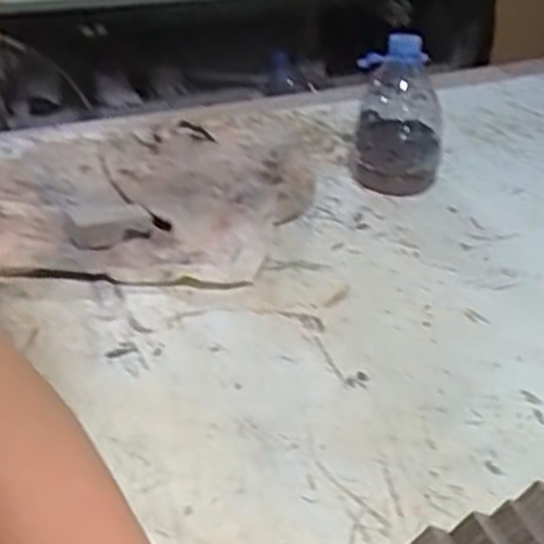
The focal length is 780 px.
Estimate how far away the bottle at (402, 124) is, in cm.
84.8
